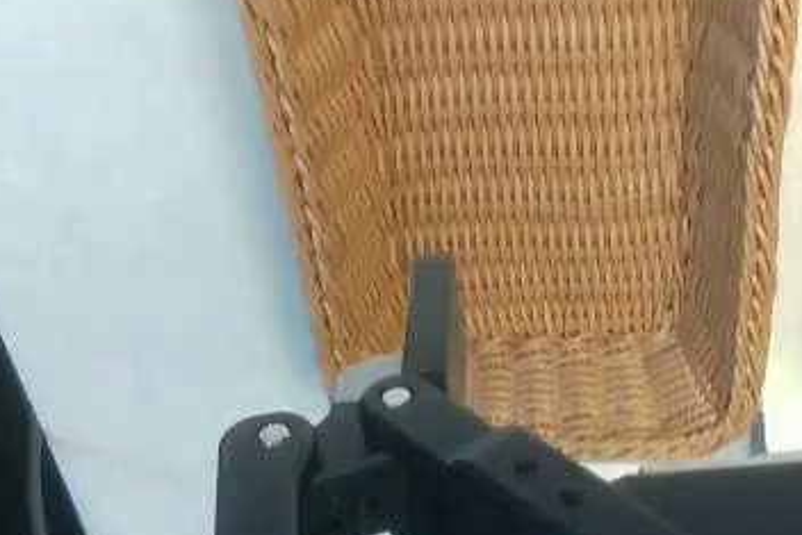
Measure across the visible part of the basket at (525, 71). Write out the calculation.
Real size ≈ 19.5 cm
Edge pixels: (279, 168), (778, 168)
Apparent size = 778 − 279 = 499 px
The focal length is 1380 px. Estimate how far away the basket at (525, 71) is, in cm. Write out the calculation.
Distance = focal length × real size / apparent size = 1380 × 19.5 / 499 = 53.9 cm
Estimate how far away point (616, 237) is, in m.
0.63
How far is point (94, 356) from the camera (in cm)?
70.4
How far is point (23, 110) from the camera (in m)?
0.60
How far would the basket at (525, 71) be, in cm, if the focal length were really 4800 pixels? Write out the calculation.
Distance = focal length × real size / apparent size = 4800 × 19.5 / 499 = 187.6 cm
